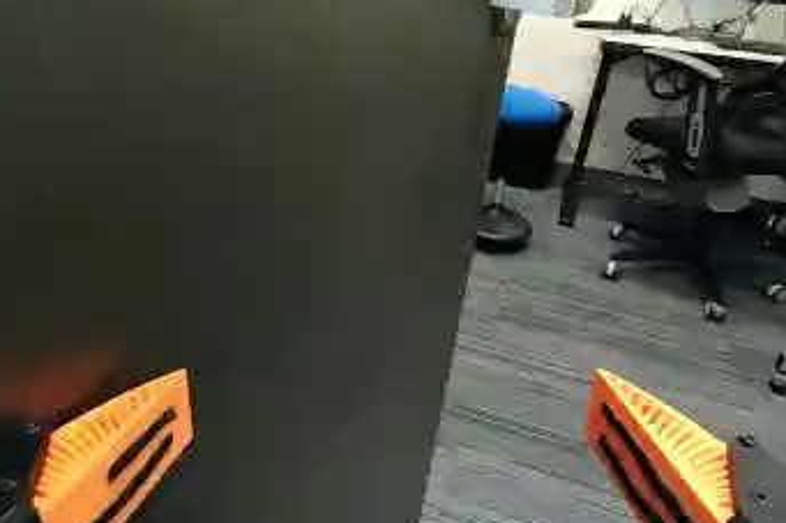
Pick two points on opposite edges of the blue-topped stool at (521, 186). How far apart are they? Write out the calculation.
Physical size ~ 59.2 cm
Endpoints: (510, 250), (539, 94)
Size in the image = sqrt((539 - 510)**2 + (250 - 94)**2) = 159 px
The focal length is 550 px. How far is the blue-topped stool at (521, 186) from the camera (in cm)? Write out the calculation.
Distance from the camera = focal length * physical size / size in the image = 550 * 59.2 / 159 = 204.8 cm
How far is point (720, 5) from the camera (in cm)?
228.1
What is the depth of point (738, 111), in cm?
167.4
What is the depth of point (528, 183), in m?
2.773
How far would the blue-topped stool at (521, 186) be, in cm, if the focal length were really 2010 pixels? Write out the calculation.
Distance from the camera = focal length * physical size / size in the image = 2010 * 59.2 / 159 = 748.4 cm
